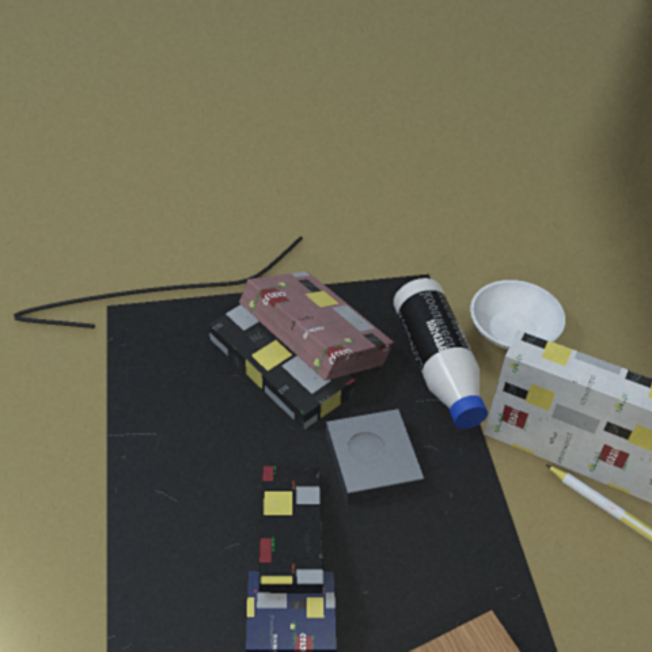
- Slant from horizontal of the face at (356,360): 90 degrees
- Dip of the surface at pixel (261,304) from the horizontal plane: 64 degrees
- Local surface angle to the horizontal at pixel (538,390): 90 degrees
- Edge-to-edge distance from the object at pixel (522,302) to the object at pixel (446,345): 2 cm
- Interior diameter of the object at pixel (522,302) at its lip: 8 cm
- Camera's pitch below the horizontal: 48 degrees
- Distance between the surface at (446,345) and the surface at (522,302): 13 cm
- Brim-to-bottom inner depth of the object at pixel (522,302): 2 cm
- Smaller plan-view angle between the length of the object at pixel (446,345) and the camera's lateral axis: 76 degrees
